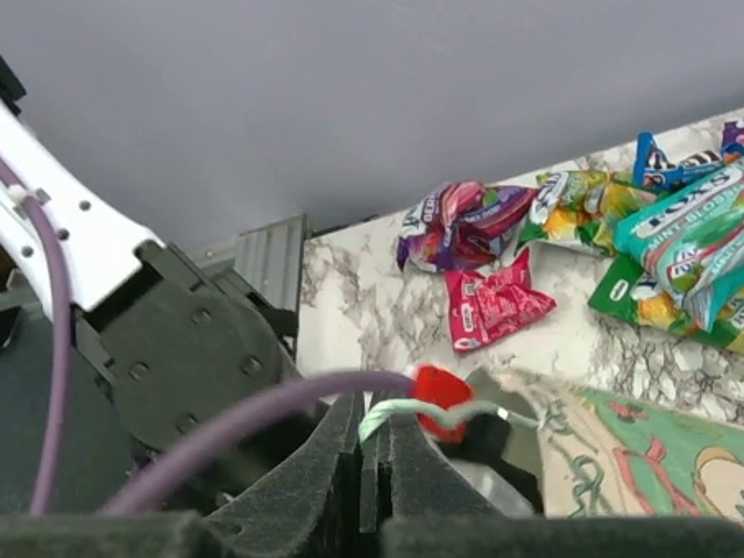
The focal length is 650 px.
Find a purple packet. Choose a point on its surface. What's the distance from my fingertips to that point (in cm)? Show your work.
Where the fingertips would meet: pixel (370, 400), depth ~ 14.9 cm
Purple packet: pixel (460, 227), depth ~ 62.9 cm
Forward = object depth - fingertip depth = 62.9 - 14.9 = 48.0 cm
Right of the fingertips ~ 6.5 cm
Down from the fingertips ~ -11.0 cm
Total distance = sqrt(forward**2 + right**2 + down**2) = sqrt(48.0**2 + 6.5**2 + (-11.0)**2) = 49.7 cm
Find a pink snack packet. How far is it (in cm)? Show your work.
Position in the image: (490, 306)
Opposite edges: (448, 314), (532, 289)
Size in the image = sqrt((532 - 448)**2 + (314 - 289)**2) = 88 px
Real size ~ 8.3 cm
Distance from the camera = focal length * real size / size in the image = 650 * 8.3 / 88 = 61.3 cm
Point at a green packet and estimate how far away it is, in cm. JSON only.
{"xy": [710, 237], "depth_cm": 49.7}
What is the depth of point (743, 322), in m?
0.487
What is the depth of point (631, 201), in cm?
58.6
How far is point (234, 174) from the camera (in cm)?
76.9
